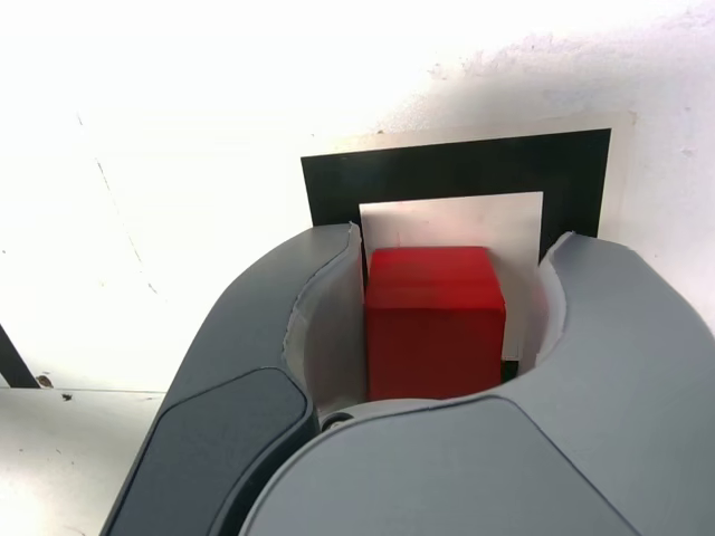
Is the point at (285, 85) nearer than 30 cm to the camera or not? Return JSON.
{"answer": true}

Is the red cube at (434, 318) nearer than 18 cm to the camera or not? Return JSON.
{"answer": true}

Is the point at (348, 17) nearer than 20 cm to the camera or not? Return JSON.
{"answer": true}

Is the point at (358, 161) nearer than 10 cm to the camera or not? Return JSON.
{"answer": false}

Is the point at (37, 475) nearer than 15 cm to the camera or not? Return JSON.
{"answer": false}

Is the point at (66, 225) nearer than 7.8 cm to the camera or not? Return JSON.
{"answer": false}

